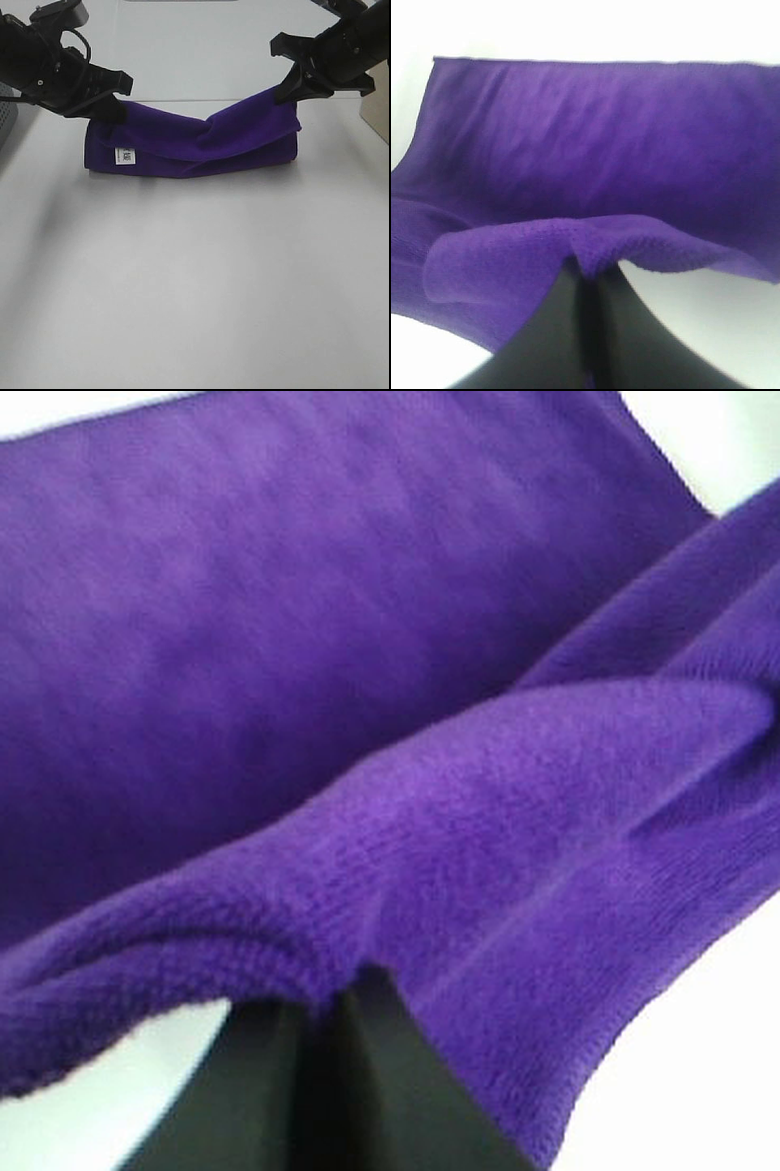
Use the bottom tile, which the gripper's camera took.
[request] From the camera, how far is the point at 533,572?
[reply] 31.8 centimeters
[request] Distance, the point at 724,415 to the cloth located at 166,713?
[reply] 26.2 centimeters
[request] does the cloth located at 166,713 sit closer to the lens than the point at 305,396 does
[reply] Yes
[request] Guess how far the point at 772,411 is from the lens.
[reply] 41.8 centimeters
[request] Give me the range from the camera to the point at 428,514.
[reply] 30.8 centimeters
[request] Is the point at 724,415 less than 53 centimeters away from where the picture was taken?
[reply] Yes
